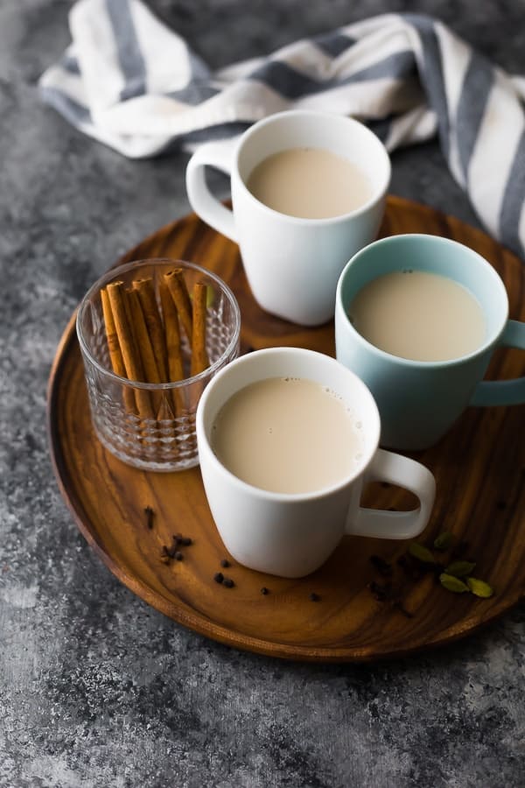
The range from the camera to the glass tumbler is 29.6 inches.
Looking through the camera, the ceramic mug at (312, 512) is about 26.5 inches away.
The z-distance from the camera to the mug rim at (253, 487) is 26.4 inches.
In the real scene, the mug rim at (253, 487) and the ceramic mug at (312, 512) are separated by 1.2 inches, point to point.
In this image, the depth of the cinnamon stick at (129, 345) is roughly 29.9 inches.
The camera is separated from the bundle of cinnamon sticks by 30.5 inches.
Seen from the camera, the spot at pixel (384, 126) lies at a depth of 37.9 inches.
Along the depth axis, the spot at pixel (29, 168) lies beyond the spot at pixel (94, 594) by 7.7 inches.
